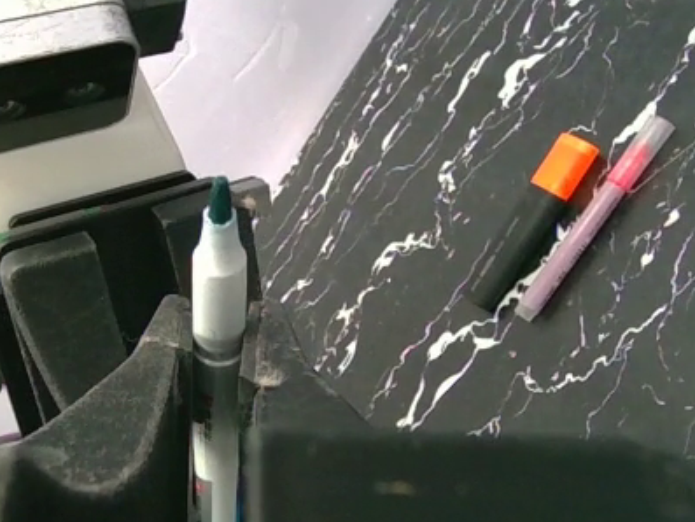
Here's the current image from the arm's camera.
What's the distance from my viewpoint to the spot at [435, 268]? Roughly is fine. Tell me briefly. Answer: Roughly 49 cm from the viewpoint.
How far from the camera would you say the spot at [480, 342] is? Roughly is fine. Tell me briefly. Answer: Depth: 43 cm.
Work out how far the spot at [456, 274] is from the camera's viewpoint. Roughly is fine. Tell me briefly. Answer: Estimated at 47 cm.
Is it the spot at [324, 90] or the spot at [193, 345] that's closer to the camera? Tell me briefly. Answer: The spot at [193, 345] is in front.
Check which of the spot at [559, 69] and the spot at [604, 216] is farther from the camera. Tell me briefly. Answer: The spot at [559, 69] is the farther one.
